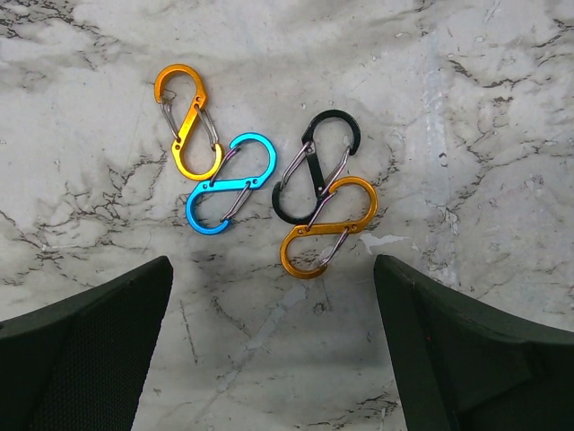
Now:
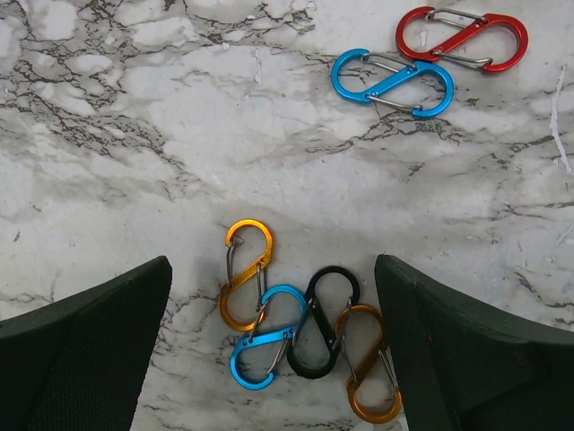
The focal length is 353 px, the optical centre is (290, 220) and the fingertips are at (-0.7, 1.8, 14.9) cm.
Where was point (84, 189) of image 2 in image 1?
[1, 79]
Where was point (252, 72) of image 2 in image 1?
out of view
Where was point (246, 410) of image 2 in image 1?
[212, 266]
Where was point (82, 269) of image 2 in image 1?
[20, 166]
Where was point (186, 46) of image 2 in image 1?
out of view
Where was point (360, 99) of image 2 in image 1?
out of view
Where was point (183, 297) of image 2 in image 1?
[127, 168]
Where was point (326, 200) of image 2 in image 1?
[249, 30]
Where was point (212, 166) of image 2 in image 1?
[127, 22]
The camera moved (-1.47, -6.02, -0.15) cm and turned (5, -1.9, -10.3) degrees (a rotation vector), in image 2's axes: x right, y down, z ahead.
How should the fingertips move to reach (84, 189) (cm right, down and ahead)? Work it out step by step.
In image 1: (1, 79)
Lens distortion: small
Corrected for the turn = (1, 79) rotated by (-5, 1.9, 10.3) degrees = (55, 72)
Shift in y = 72 - 189 = -117 px
Pixels from centre = 72 - 220 = -148 px
Depth = (focal length · move down - pixels from centre · move ahead) / shift = (353 · (-6.02) - (-148) · (-0.15)) / (-117) = (-2125.06 - 22.2) / (-117) = -2147.26 / (-117) = 18.4 cm
Right of the camera = (x - centre x) · depth / focal length = (84 - 290) · 18.4 / 353 = -10.7 cm
Down from the camera = (y - centre y) · depth / focal length = (189 - 220) · 18.4 / 353 = -1.6 cm
From the fingertips = (right, down, depth) - fingertips = (-10.7, -1.6, 18.4) - (-0.7, 1.8, 14.9) = (-10.0, -3.4, 3.5) cm
Would closing now pinch that exact spot? no
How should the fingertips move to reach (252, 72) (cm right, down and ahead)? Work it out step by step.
In image 1: out of view, so can't triangulate
Depth ≈ 16.4 cm
Right of the camera = (x - centre x) · depth / focal length = (252 - 290) · 16.4 / 353 = -1.8 cm
Down from the camera = (y - centre y) · depth / focal length = (72 - 220) · 16.4 / 353 = -6.9 cm
From the fingertips = (right, down, depth) - fingertips = (-1.8, -6.9, 16.4) - (-0.7, 1.8, 14.9) = (-1.1, -8.7, 1.5) cm
Would closing now pinch that exact spot? no
